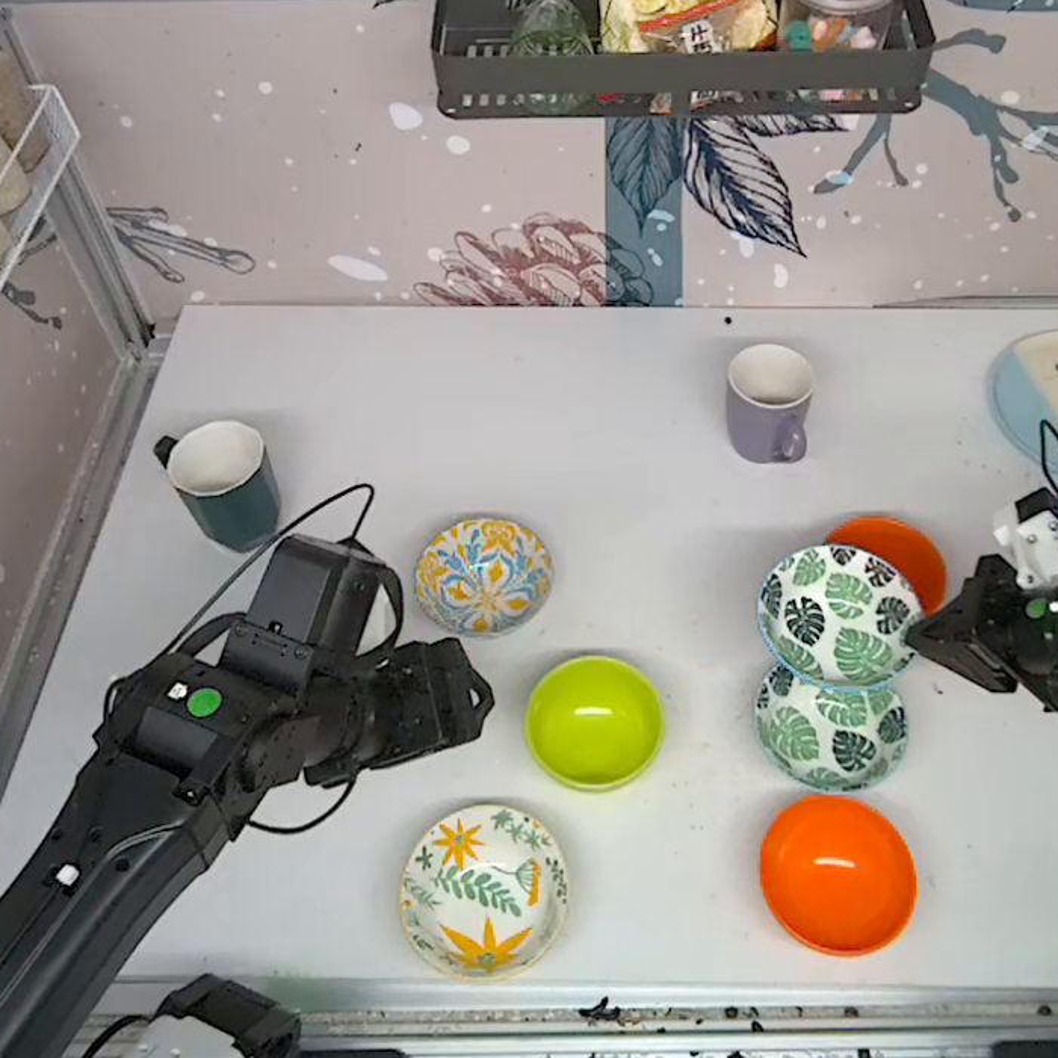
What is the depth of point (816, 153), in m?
1.155
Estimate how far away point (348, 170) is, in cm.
113.8
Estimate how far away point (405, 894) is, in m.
0.798
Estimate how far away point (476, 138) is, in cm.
112.9
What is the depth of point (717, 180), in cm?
117.8
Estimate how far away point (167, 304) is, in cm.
125.2
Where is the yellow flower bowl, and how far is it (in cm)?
(485, 892), 82.9 cm
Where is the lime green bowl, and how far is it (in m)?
(594, 726), 0.900 m
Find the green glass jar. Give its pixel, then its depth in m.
(550, 29), 0.950 m
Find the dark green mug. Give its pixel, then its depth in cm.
(219, 470), 102.4 cm
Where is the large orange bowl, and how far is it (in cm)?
(838, 872), 82.5 cm
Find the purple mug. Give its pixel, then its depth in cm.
(771, 384), 109.6 cm
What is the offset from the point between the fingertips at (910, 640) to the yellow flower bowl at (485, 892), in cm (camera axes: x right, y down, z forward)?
-31.6, 19.4, 1.6
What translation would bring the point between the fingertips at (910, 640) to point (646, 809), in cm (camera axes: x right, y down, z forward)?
-19.3, 15.0, 6.8
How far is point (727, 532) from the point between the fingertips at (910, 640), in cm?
26.5
